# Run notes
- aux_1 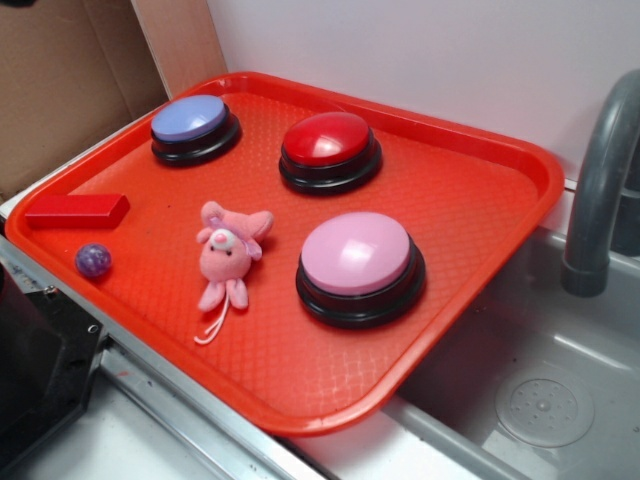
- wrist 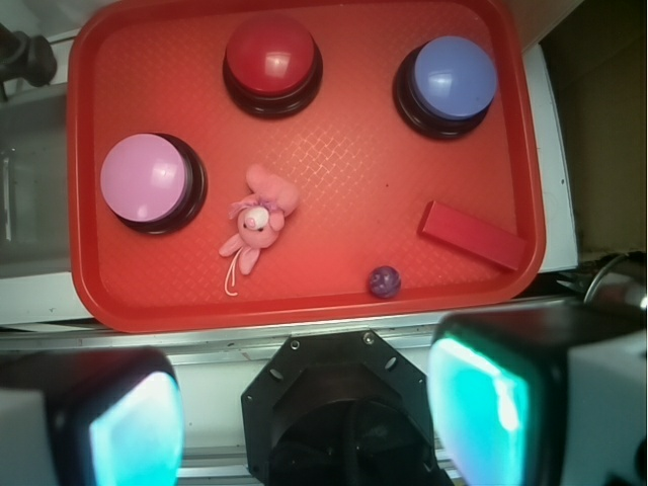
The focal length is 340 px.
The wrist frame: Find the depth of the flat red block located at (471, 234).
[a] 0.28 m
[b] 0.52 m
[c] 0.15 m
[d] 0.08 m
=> [a] 0.28 m
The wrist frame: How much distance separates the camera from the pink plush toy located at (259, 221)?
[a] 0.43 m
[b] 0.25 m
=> [b] 0.25 m
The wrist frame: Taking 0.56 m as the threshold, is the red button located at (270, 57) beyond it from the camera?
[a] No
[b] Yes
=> [a] No
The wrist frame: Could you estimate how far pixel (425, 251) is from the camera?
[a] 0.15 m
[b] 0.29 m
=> [b] 0.29 m
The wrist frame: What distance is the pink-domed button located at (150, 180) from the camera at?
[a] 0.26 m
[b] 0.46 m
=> [a] 0.26 m
